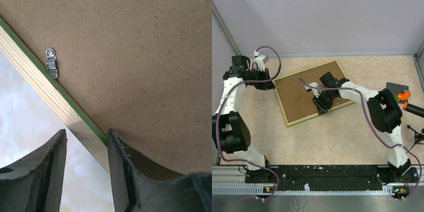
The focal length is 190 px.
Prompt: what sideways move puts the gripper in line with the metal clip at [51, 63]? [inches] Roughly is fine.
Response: Left 1 inch.

